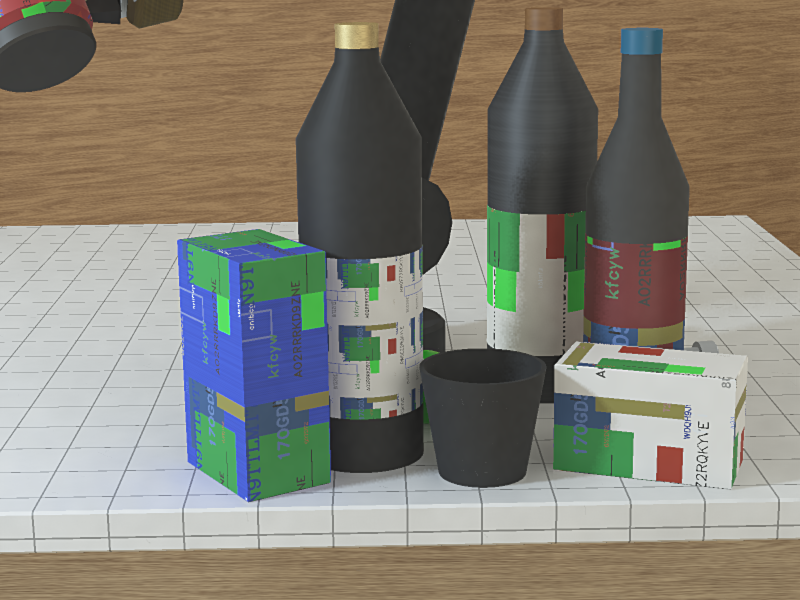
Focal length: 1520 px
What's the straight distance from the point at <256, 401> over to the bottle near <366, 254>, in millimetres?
approx. 125 millimetres
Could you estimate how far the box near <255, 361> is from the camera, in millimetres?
approx. 1002 millimetres
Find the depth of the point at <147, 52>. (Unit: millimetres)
approx. 3662 millimetres
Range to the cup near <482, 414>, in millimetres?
approx. 1020 millimetres
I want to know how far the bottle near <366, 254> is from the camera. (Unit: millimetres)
approx. 1035 millimetres
